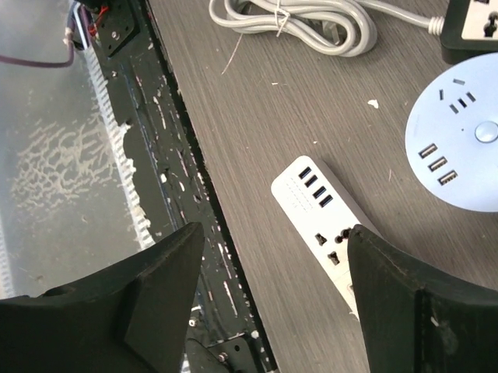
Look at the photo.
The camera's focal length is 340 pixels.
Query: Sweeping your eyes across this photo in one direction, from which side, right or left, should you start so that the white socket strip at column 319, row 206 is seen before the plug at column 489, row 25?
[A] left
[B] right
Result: A
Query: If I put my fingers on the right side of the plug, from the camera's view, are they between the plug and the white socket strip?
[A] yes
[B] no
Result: B
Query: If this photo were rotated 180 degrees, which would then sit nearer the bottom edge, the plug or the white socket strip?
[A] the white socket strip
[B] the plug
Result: B
